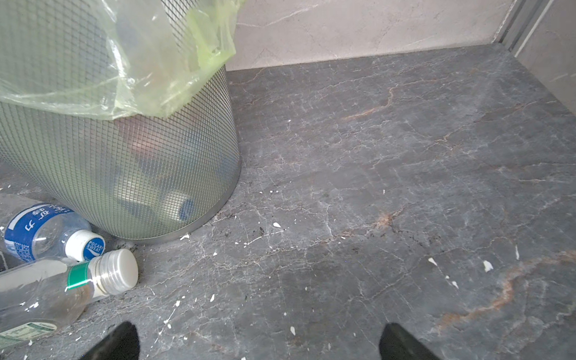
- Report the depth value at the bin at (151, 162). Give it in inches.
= 8.1
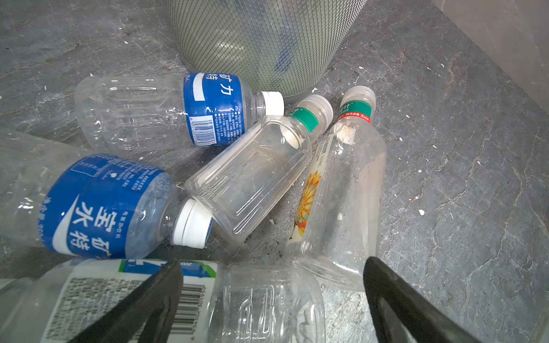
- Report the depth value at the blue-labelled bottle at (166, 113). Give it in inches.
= 5.9
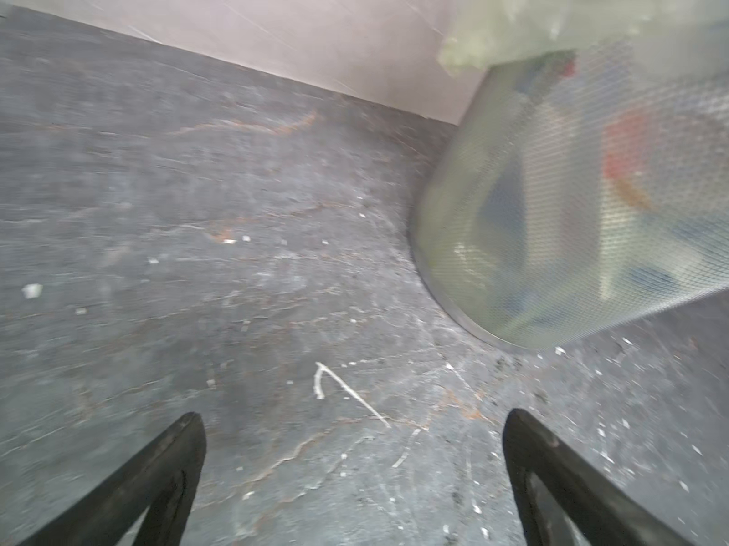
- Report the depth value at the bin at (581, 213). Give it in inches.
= 7.6
